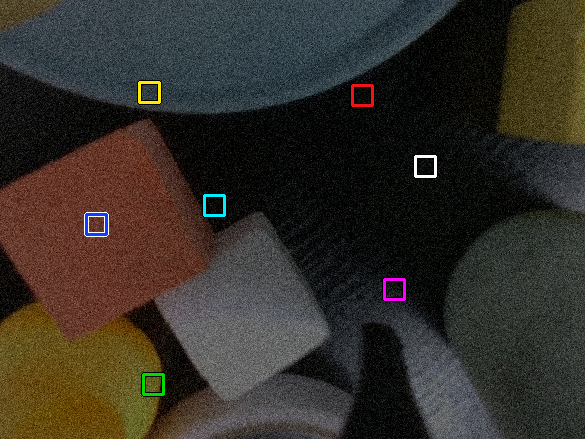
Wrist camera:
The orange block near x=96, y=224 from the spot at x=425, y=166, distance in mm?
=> 96
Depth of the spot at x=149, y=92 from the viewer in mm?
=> 146
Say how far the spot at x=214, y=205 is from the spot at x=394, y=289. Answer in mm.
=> 62
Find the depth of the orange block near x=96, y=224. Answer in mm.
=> 127
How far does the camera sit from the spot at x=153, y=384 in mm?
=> 160
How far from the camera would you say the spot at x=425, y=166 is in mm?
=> 168
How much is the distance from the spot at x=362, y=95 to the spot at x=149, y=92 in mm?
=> 59
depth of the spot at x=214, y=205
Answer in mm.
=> 161
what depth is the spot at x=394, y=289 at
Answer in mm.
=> 174
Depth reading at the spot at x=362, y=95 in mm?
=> 161
